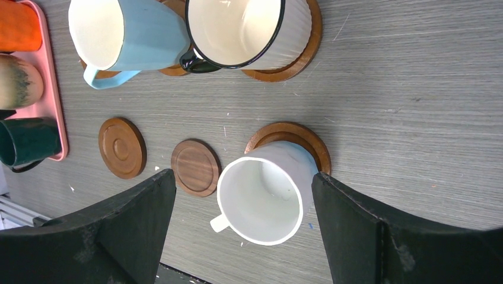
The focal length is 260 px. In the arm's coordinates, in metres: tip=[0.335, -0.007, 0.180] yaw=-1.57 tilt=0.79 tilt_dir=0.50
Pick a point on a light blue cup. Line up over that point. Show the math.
Light blue cup: pixel (130, 36)
Where the gripper would land: (306, 135)
Gap right in the image ≈ -0.145 m
Gap up in the image ≈ 0.099 m
Image right, in the arm's axes = (cos(yaw), sin(yaw)) = (cos(-1.57), sin(-1.57)) = (0.001, -1.000)
Image up, in the arm's axes = (-sin(yaw), cos(yaw)) = (1.000, 0.001)
Move = gap right * image right + gap up * image up = -0.145 * (0.001, -1.000) + 0.099 * (1.000, 0.001) = (0.099, 0.145) m
Target = tip + move = (0.335, -0.007) + (0.099, 0.145) = (0.434, 0.138) m
Distance to move = sqrt(0.099^2 + 0.145^2) = 0.176 m
Already lined up (within 0.02 m)? 0.176 >= 0.02, so no
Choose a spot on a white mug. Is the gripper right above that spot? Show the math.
White mug: pixel (264, 193)
Where the gripper would land: (306, 135)
Gap right in the image ≈ -0.048 m
Gap up in the image ≈ -0.078 m
Image right, in the arm's axes = (cos(yaw), sin(yaw)) = (cos(-1.57), sin(-1.57)) = (0.001, -1.000)
Image up, in the arm's axes = (-sin(yaw), cos(yaw)) = (1.000, 0.001)
Move = gap right * image right + gap up * image up = -0.048 * (0.001, -1.000) + (-0.078) * (1.000, 0.001) = (-0.078, 0.048) m
Target = tip + move = (0.335, -0.007) + (-0.078, 0.048) = (0.257, 0.041) m
Distance to move = sqrt((-0.078)^2 + 0.048^2) = 0.092 m
Lined up (within 0.02 m)? 0.092 >= 0.02, so no
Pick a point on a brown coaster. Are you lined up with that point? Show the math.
Brown coaster: pixel (123, 149)
Where the gripper would land: (306, 135)
Gap right in the image ≈ -0.319 m
Gap up in the image ≈ -0.049 m
Image right, in the arm's axes = (cos(yaw), sin(yaw)) = (cos(-1.57), sin(-1.57)) = (0.001, -1.000)
Image up, in the arm's axes = (-sin(yaw), cos(yaw)) = (1.000, 0.001)
Move = gap right * image right + gap up * image up = -0.319 * (0.001, -1.000) + (-0.049) * (1.000, 0.001) = (-0.049, 0.319) m
Target = tip + move = (0.335, -0.007) + (-0.049, 0.319) = (0.286, 0.312) m
Distance to move = sqrt((-0.049)^2 + 0.319^2) = 0.323 m
Lined up (within 0.02 m)? 0.323 >= 0.02, so no
